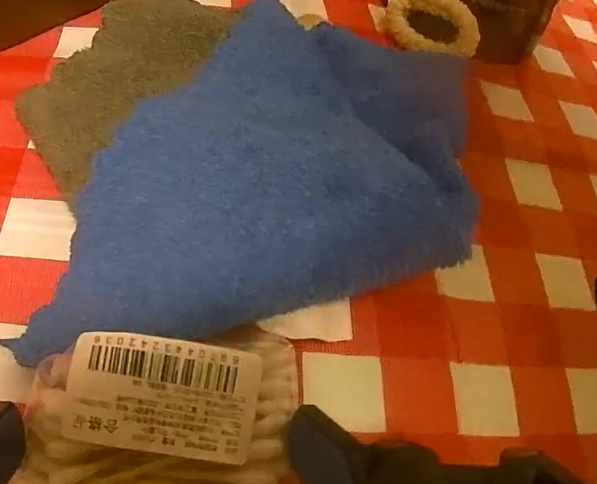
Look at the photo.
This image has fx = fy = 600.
Ranking point (519,136) and point (542,470) by depth, the farther comes out as point (519,136).
Ranking point (77,26) and point (50,308) by depth, the farther comes out as point (77,26).
Ranking point (387,234) and point (497,330) by depth, the farther comes out as point (497,330).
In the real scene, point (77,26) and point (50,308) are separated by 16.1 centimeters, point to point.
The straight-line distance between point (497,330) and point (519,136) is 11.9 centimeters.
In this image, the depth of point (78,138) is roughly 21.7 centimeters.
distance from point (387,234) to point (78,138) is roughly 12.4 centimeters
